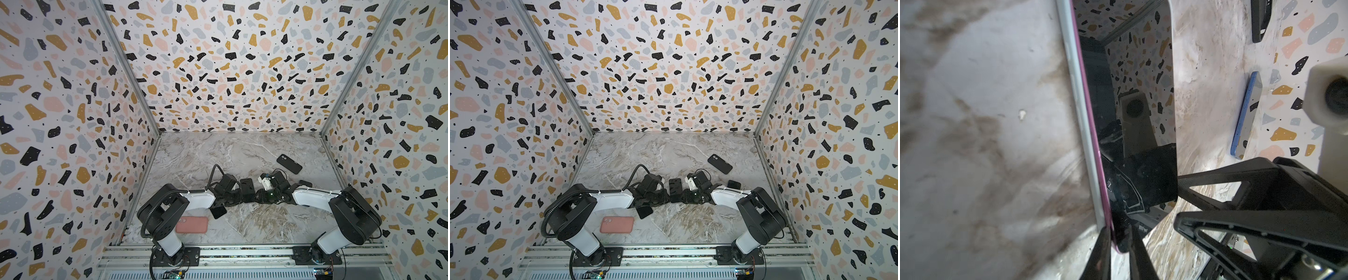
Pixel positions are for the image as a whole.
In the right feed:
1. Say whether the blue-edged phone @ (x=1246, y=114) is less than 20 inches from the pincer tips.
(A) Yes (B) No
A
